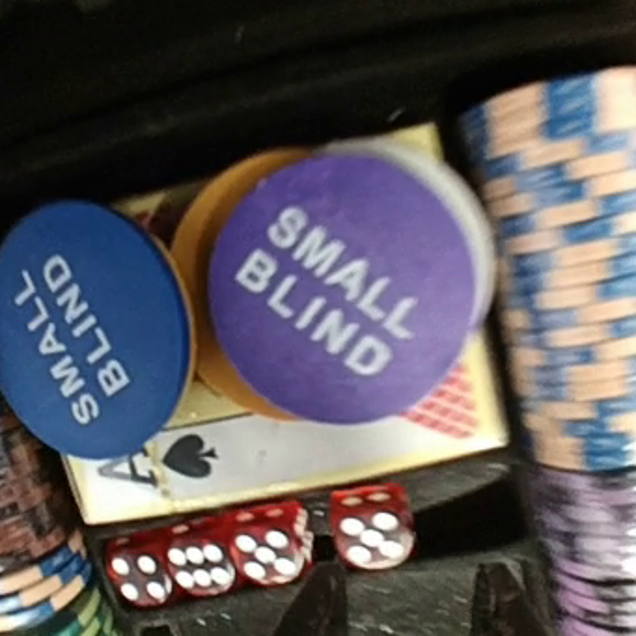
Input: Is the purple chip on the gripper's right or left side?
Output: It's left for the purple chip.
Input: Please say distance from gripper finger tip until the red die at <372, 517>. Report lengths in mm.
Output: 34 millimetres in a straight line.
Input: Forward distance along the tool axis, fingertips to the purple chip in mm?
Output: 32 millimetres from the fingertips.
Input: Based on the wrist camera, what up or down move of the end effector aligns it with the purple chip in mm?
Output: 42 millimetres up relative to the gripper axis.
